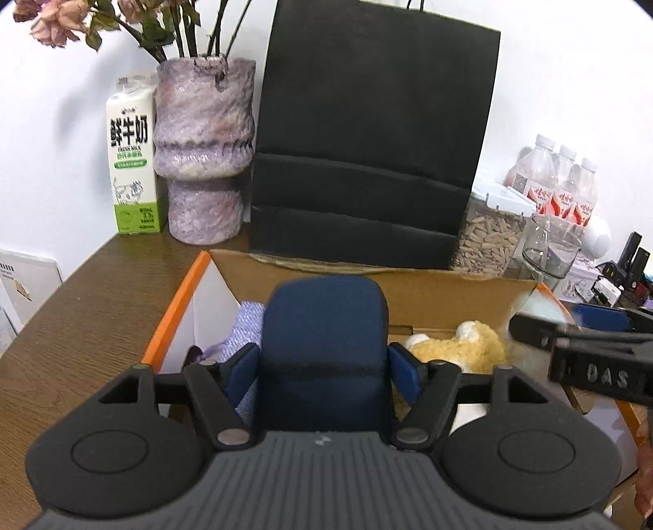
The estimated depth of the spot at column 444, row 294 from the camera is 26.8 centimeters.
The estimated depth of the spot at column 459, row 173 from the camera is 31.5 centimeters.
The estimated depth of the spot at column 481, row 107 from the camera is 26.8 centimeters.
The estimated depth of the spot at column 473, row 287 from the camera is 26.5 centimeters.
